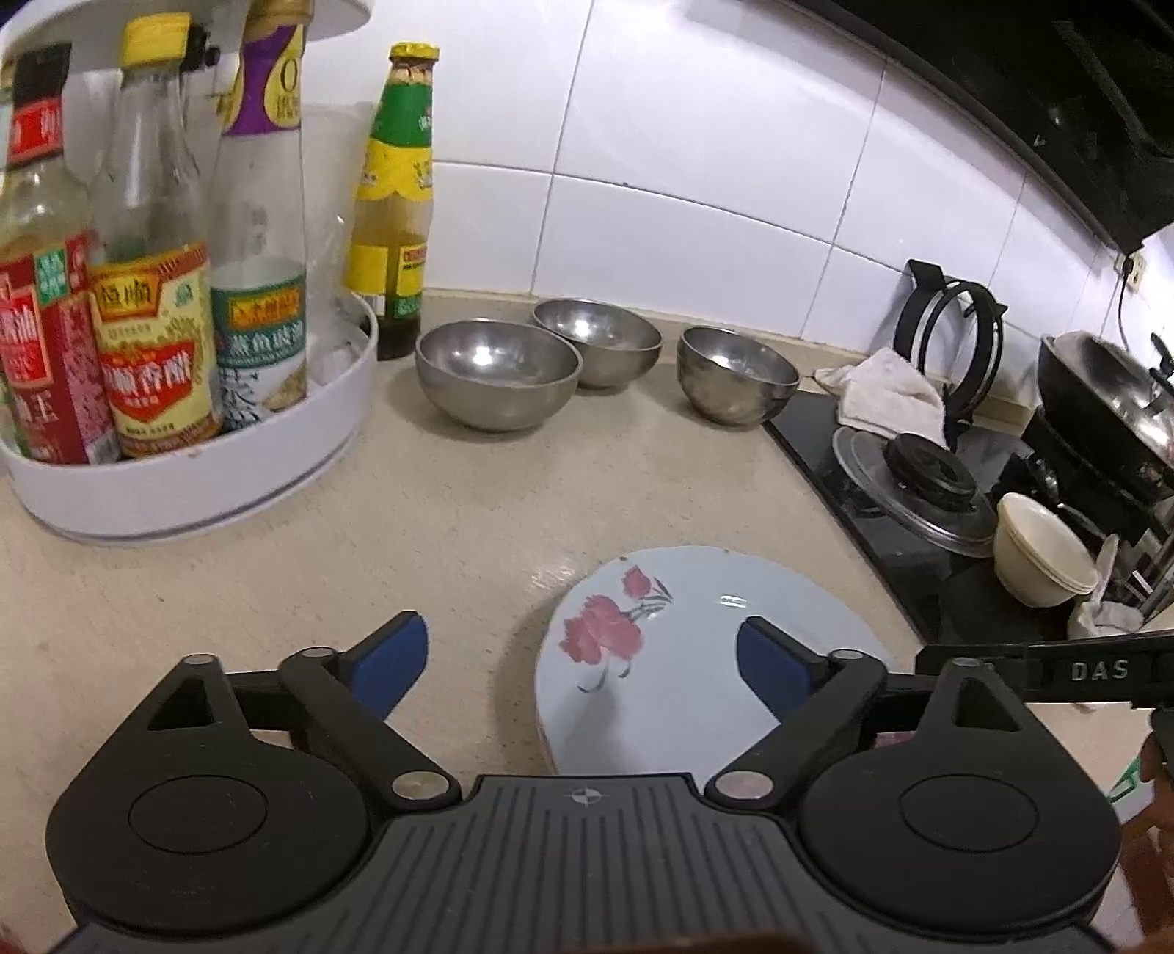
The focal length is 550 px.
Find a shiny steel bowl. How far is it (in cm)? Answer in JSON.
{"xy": [511, 389], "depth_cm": 33.5}
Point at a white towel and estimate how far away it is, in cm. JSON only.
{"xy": [886, 398], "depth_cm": 56.3}
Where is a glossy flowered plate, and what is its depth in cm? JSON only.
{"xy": [637, 687], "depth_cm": 21.8}
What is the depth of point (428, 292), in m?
0.489
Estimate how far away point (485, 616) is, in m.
0.256
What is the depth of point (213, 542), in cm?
24.6
